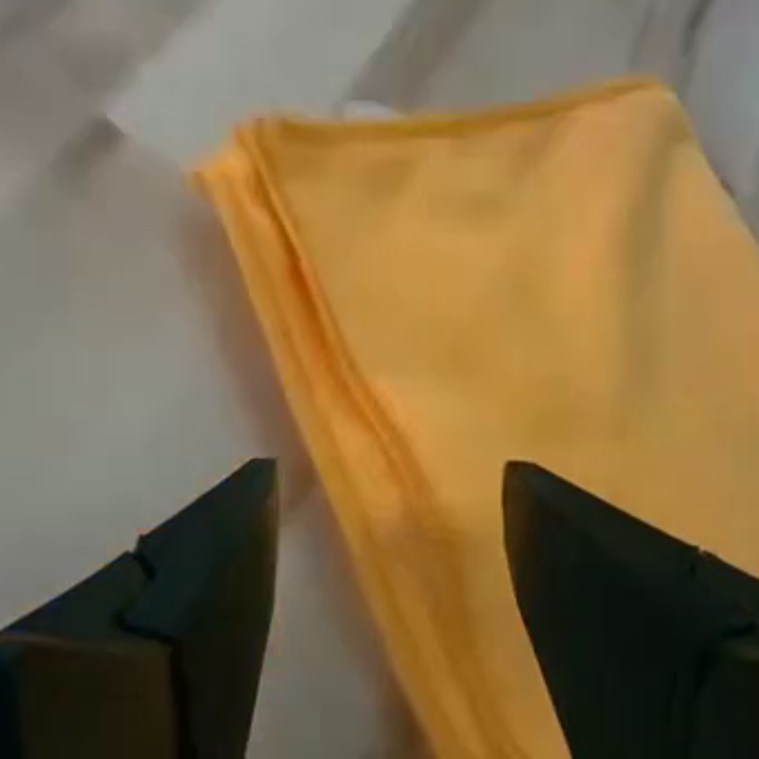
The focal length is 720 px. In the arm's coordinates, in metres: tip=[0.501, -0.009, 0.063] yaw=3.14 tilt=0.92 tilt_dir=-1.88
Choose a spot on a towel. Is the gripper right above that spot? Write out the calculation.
Towel: pixel (544, 359)
Going straight down, the gripper lands at: (297, 561)
Offset right in the image ~ 0.052 m
Offset up in the image ~ 0.046 m
Image right, in the arm's axes = (cos(yaw), sin(yaw)) = (cos(3.14), sin(3.14)) = (-1.000, 0.002)
Image up, in the arm's axes = (-sin(yaw), cos(yaw)) = (-0.002, -1.000)
Move = offset right * image right + offset up * image up = 0.052 * (-1.000, 0.002) + 0.046 * (-0.002, -1.000) = (-0.052, -0.046) m
Target = tip + move = (0.501, -0.009) + (-0.052, -0.046) = (0.449, -0.055) m
Distance to move = sqrt((-0.052)**2 + (-0.046)**2) = 0.069 m
Lined up (within 0.02 m)? 0.069 >= 0.02, so no
